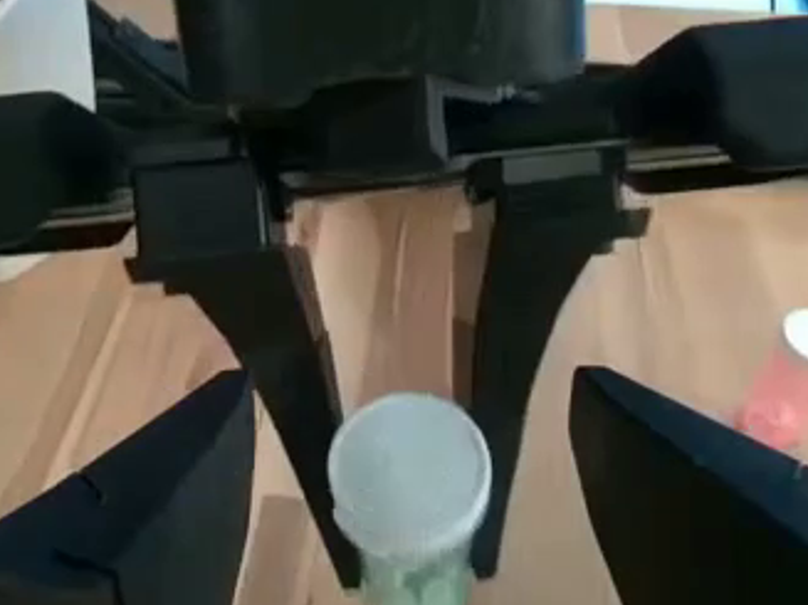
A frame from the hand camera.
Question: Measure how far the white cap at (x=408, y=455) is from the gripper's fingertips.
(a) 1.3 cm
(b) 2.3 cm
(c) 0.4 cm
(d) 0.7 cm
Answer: b

